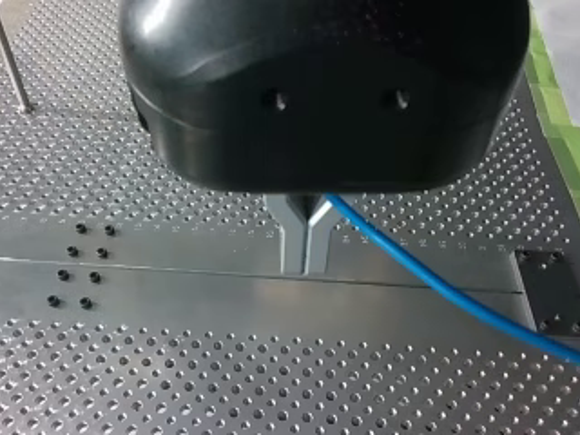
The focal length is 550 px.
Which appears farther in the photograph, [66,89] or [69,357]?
[66,89]

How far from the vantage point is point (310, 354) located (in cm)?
48.6

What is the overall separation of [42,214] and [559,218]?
0.556 metres

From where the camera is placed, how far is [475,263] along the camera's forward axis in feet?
1.860

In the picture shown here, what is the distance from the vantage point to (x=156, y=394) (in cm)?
45.2

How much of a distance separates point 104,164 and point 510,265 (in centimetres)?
45.6

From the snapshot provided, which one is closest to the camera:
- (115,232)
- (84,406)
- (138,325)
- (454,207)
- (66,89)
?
(84,406)

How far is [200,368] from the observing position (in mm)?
470

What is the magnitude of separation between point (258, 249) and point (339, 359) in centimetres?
14.3

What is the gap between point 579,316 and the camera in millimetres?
528

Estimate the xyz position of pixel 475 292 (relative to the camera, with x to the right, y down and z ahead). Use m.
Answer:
(0.180, 0.073, 0.543)

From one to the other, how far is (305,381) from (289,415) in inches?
1.33

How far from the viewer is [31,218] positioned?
572 millimetres

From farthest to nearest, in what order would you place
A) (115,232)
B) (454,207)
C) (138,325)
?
1. (454,207)
2. (115,232)
3. (138,325)

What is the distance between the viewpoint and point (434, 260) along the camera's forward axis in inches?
22.30

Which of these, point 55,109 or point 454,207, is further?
point 55,109

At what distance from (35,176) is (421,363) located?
1.501 feet

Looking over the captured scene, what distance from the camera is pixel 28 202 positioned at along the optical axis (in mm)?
588

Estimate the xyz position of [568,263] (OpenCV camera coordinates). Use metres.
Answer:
(0.281, 0.047, 0.573)

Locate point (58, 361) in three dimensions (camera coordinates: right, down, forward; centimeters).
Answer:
(-20.0, 12.5, 46.5)

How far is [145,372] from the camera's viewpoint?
1.524 feet

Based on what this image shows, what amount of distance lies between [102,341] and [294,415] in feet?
0.599
